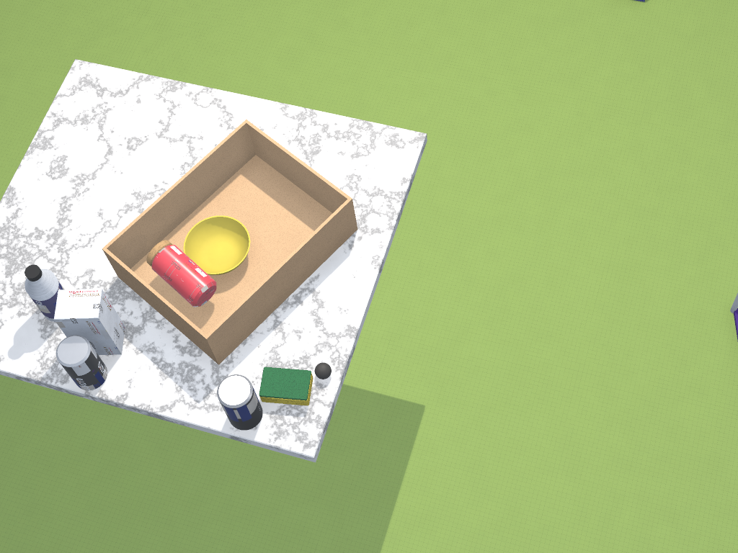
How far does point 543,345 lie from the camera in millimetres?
3148

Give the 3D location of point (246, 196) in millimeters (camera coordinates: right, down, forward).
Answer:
(-258, -169, 2453)

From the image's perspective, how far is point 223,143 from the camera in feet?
7.802

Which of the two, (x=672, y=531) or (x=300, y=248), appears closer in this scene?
(x=300, y=248)

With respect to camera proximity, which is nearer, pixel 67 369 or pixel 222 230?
pixel 67 369

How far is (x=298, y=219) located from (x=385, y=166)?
8.71 inches

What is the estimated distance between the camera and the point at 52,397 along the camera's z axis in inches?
125.70

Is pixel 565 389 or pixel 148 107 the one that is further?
pixel 565 389

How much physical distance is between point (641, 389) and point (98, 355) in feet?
4.896

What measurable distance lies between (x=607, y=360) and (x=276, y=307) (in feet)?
3.784

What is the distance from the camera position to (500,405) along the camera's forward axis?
10.099 feet

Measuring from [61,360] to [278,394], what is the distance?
40.8cm

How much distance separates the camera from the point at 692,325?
3142mm

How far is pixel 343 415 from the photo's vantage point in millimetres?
3100

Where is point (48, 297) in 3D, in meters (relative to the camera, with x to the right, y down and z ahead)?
(-0.622, 0.041, 2.267)

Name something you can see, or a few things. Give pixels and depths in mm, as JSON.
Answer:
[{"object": "bottle", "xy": [42, 289], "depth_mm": 2249}, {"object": "can", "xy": [81, 362], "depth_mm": 2171}]

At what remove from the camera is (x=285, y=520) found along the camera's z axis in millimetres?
2978

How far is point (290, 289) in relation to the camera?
2324mm
